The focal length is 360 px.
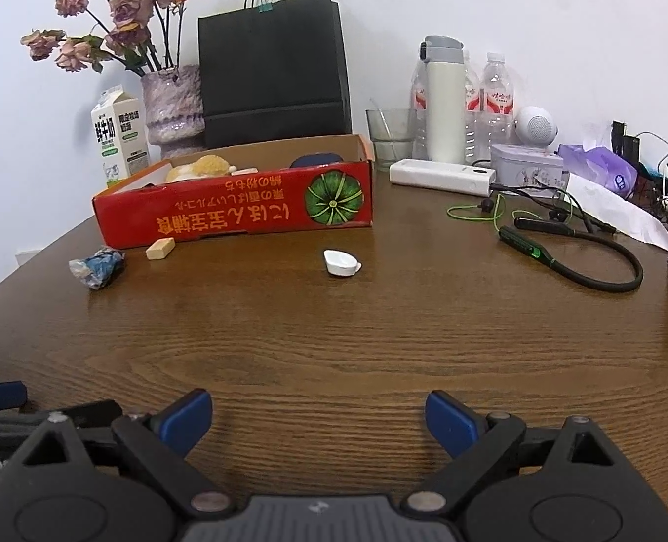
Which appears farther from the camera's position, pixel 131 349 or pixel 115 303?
pixel 115 303

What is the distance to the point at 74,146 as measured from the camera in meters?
0.776

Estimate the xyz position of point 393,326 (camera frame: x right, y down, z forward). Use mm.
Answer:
(39, 35, 235)

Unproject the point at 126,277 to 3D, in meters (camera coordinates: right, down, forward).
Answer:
(-0.211, 0.002, 0.333)

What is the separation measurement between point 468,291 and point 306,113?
1.449 ft

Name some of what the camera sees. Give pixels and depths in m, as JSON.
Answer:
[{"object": "milk carton", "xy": [117, 136], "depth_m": 0.558}, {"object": "wrapper", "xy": [98, 268], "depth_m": 0.309}, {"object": "tan block", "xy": [160, 248], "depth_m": 0.358}, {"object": "black paper bag", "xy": [273, 70], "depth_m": 0.551}, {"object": "red cardboard box", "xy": [236, 212], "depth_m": 0.375}]

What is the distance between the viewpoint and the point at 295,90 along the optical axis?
56.1 cm

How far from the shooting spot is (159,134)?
0.611 m

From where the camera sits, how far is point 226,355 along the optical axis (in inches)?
8.63

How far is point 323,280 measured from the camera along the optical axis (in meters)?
0.294

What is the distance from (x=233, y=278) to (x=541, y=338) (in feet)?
0.804

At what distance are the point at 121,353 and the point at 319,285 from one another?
0.520 feet

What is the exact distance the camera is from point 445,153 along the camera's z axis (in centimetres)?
54.1

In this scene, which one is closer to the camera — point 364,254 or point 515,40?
point 364,254

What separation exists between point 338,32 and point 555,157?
39.8 centimetres

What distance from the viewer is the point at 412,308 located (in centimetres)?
25.2

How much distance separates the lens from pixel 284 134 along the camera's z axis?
0.599 metres
